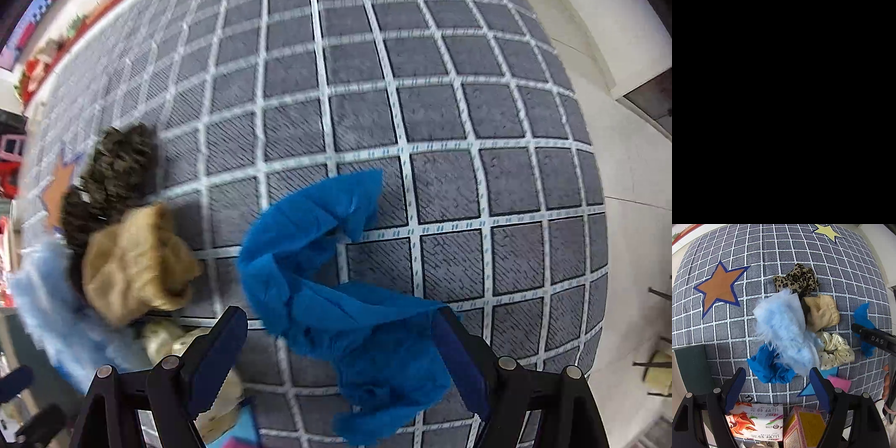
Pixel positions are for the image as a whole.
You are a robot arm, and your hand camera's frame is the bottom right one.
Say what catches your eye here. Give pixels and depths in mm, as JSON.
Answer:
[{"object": "white grid", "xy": [762, 258], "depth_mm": 199}, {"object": "pink rectangular sponge", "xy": [838, 382], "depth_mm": 204}, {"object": "cream satin dotted scrunchie", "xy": [835, 351], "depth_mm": 197}, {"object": "pink-and-yellow carton", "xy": [806, 427], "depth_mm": 150}, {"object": "crumpled royal-blue cloth", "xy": [770, 370], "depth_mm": 160}, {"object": "beige knitted pouch", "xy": [821, 313], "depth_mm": 168}]

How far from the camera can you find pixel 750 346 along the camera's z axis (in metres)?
0.209

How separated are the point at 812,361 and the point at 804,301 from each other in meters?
0.101

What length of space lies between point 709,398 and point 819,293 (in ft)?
0.815

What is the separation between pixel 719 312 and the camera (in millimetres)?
200

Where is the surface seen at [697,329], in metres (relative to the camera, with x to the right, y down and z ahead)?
(-0.212, -0.020, 0.198)

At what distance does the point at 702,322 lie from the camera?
199 mm

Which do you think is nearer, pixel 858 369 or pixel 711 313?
pixel 711 313

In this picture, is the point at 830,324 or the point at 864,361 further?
the point at 864,361

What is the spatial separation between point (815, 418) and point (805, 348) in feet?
0.605

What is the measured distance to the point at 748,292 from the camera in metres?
0.202

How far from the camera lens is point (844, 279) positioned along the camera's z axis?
212mm

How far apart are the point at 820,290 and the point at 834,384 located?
0.695 feet

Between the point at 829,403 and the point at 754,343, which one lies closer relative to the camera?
the point at 829,403

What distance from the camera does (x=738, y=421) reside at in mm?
150

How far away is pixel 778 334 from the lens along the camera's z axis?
0.128m

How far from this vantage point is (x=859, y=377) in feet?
0.750

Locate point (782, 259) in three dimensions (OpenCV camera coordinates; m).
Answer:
(-0.001, -0.180, 0.203)
